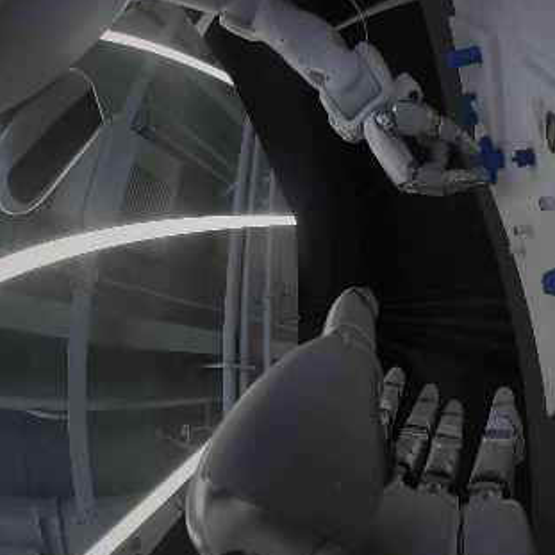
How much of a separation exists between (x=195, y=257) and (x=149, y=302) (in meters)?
0.56

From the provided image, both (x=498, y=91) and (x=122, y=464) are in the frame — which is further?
(x=122, y=464)

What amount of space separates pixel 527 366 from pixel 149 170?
290.8 centimetres

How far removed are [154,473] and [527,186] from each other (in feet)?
8.86

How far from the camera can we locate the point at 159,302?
2097 mm

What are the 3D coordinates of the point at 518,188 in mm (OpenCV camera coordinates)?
(205, -76, 144)

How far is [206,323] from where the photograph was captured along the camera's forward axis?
2336 mm

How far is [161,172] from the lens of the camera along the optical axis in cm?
246.9

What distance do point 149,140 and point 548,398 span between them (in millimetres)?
3056

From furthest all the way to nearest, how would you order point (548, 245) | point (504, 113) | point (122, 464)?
point (122, 464)
point (504, 113)
point (548, 245)

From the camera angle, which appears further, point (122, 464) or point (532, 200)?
point (122, 464)

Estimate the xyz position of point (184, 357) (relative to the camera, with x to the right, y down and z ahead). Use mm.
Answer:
(-859, 551, 2132)

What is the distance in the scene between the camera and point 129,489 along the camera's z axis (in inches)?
67.51

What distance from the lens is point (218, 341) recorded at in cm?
213.2

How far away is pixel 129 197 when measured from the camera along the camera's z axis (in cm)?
221.7

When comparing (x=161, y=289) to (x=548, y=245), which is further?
(x=161, y=289)

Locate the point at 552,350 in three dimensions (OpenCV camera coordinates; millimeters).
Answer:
(202, 35, 101)

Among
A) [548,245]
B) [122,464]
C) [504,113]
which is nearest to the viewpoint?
[548,245]

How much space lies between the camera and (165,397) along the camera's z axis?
197.4cm

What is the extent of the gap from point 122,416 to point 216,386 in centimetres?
92.2

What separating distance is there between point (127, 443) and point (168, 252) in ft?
4.64

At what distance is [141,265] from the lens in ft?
6.71

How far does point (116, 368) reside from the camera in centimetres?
178.4
